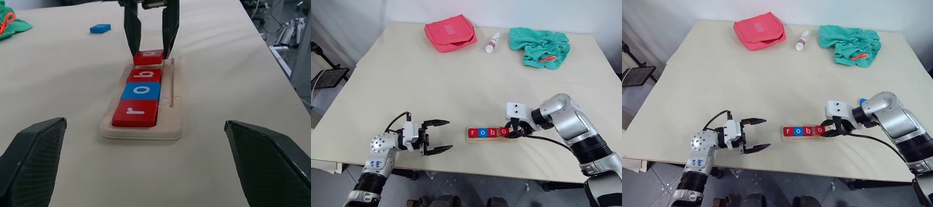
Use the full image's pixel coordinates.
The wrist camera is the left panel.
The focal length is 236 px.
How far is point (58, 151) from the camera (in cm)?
9.4
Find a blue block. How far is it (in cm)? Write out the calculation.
Pixel: (100, 27)
Edges: (90, 29), (110, 29)
Span in pixels = 110 - 90 = 20 px
Physical span: about 3.6 cm
Distance from the camera = focal length * physical span / span in pixels = 236 * 3.6 / 20 = 42.5 cm
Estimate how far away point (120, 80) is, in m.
0.237
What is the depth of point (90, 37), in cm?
40.1
